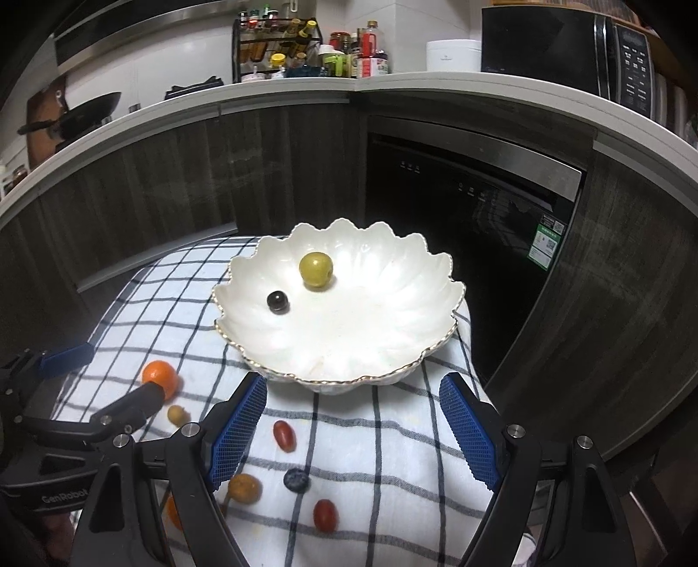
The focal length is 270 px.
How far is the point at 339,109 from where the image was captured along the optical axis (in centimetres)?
62.5

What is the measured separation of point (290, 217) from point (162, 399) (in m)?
0.728

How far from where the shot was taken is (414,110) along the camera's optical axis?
0.484m

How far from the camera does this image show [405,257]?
37.2cm

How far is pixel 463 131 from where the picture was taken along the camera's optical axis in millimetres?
398

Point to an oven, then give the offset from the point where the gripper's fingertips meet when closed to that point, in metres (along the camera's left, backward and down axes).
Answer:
[471,209], offset (-0.230, -0.338, -0.214)

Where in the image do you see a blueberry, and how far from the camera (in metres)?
[297, 479], 0.180 metres

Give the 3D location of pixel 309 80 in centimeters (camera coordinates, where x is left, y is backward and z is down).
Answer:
(11.1, -51.7, -57.0)

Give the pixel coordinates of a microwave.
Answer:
[567, 43]

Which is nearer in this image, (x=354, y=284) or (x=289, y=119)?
(x=354, y=284)

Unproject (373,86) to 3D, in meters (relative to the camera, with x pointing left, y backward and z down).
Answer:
(-0.053, -0.520, -0.542)

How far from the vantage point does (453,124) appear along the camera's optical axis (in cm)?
41.5

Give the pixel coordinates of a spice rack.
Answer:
(279, 48)

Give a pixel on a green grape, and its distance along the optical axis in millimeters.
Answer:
[316, 270], 355 millimeters

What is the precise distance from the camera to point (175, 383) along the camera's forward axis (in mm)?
241

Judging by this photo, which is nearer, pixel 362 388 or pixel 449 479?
pixel 449 479

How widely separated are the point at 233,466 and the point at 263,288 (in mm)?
304

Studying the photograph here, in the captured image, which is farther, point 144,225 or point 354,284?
point 144,225

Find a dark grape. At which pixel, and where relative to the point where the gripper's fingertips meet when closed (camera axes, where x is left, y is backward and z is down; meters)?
(277, 301), offset (0.096, -0.201, -0.036)

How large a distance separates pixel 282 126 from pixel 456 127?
44.5cm

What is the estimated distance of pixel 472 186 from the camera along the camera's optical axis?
440mm

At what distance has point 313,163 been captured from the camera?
70.2cm

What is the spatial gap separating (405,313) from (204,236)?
0.617 meters
